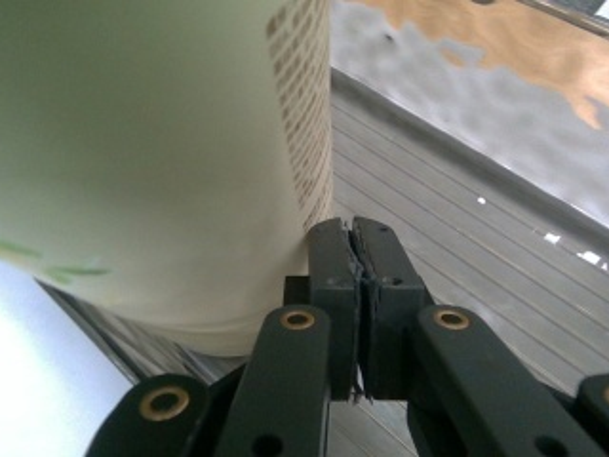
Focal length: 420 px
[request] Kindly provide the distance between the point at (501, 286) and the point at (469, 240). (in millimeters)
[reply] 22 millimetres
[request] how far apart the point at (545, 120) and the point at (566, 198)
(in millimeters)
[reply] 40 millimetres
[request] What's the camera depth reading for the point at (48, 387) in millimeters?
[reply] 161 millimetres
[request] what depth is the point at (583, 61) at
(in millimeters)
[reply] 128 millimetres
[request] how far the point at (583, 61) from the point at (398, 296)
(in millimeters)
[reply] 108 millimetres
